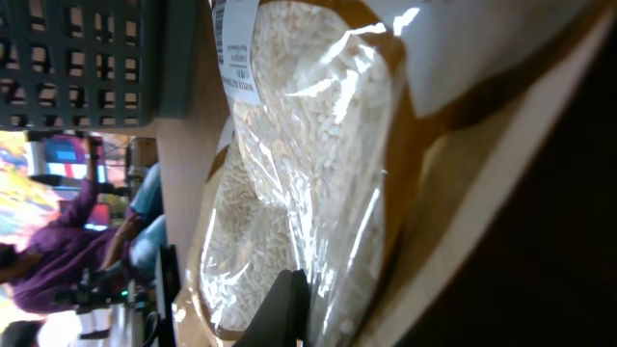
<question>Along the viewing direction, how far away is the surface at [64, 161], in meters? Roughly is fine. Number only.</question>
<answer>2.06</answer>
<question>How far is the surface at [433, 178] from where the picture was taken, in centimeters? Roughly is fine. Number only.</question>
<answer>8</answer>
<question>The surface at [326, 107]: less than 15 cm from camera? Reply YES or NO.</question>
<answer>YES</answer>
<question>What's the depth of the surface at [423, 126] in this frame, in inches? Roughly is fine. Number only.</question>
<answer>3</answer>
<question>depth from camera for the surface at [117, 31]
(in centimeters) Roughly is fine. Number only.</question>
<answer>28</answer>
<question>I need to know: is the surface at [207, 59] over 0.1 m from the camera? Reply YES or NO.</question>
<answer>YES</answer>
